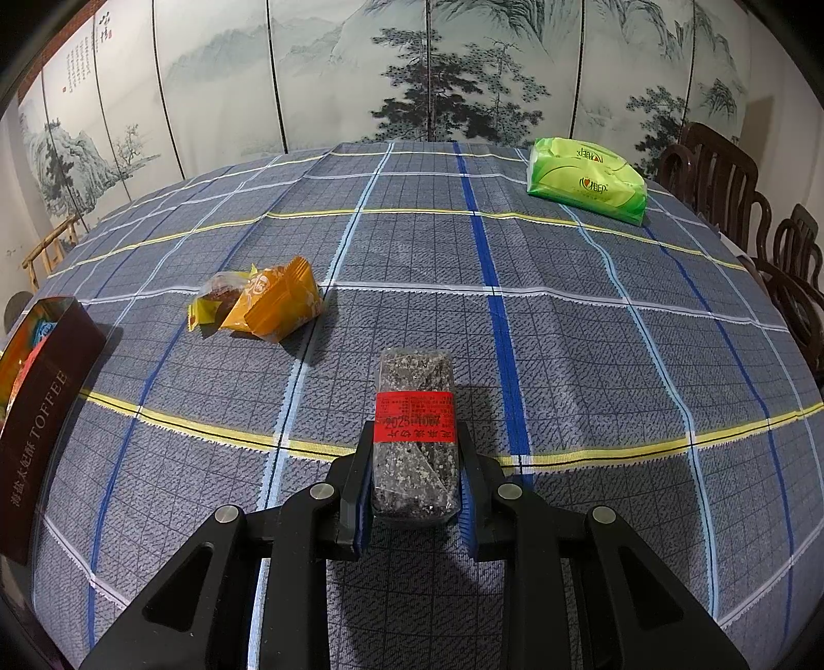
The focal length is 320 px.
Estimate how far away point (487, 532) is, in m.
0.065
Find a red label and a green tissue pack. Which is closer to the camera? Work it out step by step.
Red label: at (415, 417), depth ≈ 10.1 cm
Green tissue pack: at (587, 177), depth ≈ 25.6 cm
Compare the depths: 10.1 < 25.6
Closer to the camera: red label
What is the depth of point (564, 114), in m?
0.759
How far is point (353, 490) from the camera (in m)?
0.076
